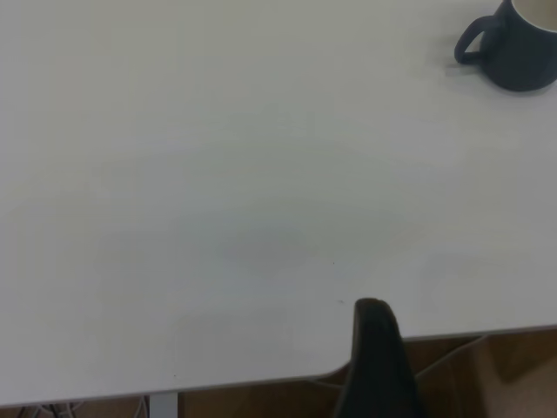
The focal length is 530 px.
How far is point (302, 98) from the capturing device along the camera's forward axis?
573 millimetres

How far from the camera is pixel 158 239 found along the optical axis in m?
0.501

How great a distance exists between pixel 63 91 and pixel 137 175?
0.135 m

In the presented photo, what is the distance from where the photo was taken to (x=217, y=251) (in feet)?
1.631

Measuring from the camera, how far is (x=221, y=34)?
610 mm

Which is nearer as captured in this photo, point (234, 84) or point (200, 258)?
point (200, 258)

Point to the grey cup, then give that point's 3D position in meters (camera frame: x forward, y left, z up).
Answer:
(513, 52), at (0.529, -0.225, 0.160)

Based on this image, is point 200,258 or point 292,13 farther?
point 292,13

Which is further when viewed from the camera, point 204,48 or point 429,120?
point 204,48

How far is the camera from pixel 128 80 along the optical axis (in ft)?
1.902

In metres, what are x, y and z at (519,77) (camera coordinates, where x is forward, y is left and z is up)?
(0.558, -0.243, 0.144)

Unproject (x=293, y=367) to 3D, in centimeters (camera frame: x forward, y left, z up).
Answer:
(45.3, -0.8, -12.9)

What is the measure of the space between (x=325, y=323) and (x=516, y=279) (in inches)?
7.08

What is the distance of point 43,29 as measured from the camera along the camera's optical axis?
1.997 feet

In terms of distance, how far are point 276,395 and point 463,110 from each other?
96.0 cm

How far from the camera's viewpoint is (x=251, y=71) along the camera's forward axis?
23.15 inches

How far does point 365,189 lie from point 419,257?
0.085 meters

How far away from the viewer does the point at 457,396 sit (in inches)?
53.49

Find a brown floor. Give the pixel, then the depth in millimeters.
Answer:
(505,375), 1380 millimeters
